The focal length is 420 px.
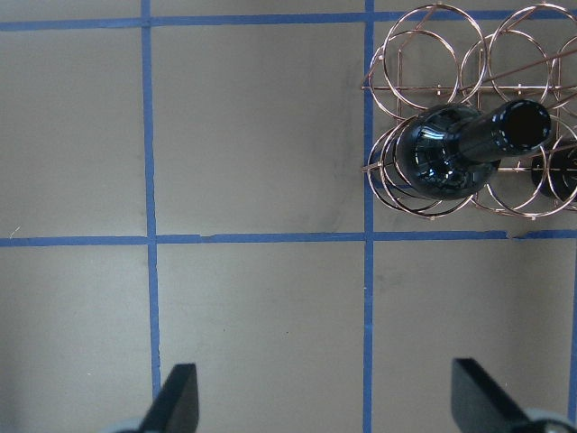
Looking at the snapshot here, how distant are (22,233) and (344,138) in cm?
38.0

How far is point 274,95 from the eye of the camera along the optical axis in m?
0.456

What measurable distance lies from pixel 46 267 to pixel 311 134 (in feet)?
1.104

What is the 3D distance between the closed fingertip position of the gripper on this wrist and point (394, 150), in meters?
0.215

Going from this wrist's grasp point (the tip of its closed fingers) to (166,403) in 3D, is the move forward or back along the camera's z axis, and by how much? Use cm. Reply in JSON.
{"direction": "back", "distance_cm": 4.3}

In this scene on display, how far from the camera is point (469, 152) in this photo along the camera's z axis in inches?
9.83

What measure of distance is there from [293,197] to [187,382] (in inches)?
13.52

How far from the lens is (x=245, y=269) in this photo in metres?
0.472

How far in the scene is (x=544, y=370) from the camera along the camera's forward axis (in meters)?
0.477

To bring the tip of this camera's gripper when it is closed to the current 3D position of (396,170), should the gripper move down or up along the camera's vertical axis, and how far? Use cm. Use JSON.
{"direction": "up", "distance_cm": 9.6}

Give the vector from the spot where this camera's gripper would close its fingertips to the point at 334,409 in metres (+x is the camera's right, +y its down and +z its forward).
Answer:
(0.036, 0.167, 0.324)

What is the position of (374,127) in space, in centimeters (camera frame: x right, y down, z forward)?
(8.8, -9.4, 45.8)

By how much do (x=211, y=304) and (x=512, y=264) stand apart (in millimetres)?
343

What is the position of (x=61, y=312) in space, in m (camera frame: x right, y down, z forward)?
(-0.267, 0.114, 0.478)

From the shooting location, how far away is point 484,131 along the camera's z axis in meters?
0.224

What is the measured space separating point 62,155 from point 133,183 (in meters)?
0.085

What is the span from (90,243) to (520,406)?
1.734 ft

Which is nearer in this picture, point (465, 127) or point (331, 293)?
point (465, 127)

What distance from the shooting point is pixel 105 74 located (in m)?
0.456

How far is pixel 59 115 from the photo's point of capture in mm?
460

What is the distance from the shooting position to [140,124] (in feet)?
1.509

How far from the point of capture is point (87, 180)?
466mm

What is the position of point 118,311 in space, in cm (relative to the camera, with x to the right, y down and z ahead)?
(-20.1, 11.2, 47.7)

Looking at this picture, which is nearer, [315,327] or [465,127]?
[465,127]

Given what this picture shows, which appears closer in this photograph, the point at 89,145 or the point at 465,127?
the point at 465,127
